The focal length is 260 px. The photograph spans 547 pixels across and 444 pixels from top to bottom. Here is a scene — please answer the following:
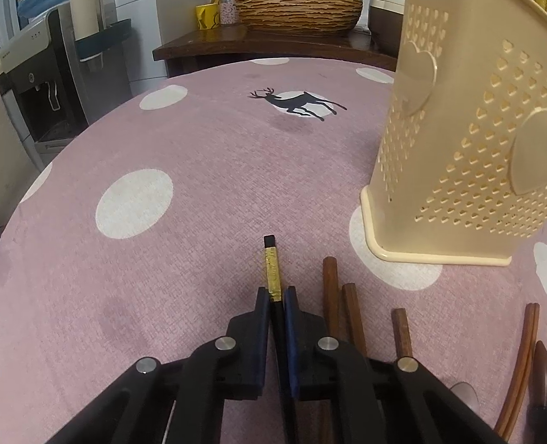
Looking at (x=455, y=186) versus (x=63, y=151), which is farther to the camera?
(x=63, y=151)

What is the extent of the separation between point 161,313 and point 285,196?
108mm

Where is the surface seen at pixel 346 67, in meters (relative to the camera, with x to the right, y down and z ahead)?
(0.125, -0.269, 0.372)

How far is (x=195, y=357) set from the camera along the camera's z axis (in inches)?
2.73

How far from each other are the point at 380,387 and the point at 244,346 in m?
0.047

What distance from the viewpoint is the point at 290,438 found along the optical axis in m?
0.084

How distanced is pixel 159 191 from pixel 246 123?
0.111m

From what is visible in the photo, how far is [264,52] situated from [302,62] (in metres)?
0.248

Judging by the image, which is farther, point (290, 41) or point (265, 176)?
point (290, 41)

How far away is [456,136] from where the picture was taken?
2.91 inches

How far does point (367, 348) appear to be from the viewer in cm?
11.1

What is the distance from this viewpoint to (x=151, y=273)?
13.7cm

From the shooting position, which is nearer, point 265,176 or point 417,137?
point 417,137

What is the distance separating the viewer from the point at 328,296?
12.6 cm

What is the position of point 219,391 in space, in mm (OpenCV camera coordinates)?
(-16, 49, 61)

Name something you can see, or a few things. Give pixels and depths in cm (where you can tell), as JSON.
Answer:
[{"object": "woven basket", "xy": [297, 12], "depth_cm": 47.9}, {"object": "cream perforated utensil holder", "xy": [486, 150], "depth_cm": 7.3}, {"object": "gold band", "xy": [271, 267]}, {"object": "water dispenser", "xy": [47, 87]}, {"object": "pink polka-dot tablecloth", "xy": [193, 208], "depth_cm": 16.8}]

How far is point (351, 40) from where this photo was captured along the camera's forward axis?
563 mm

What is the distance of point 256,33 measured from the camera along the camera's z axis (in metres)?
0.590
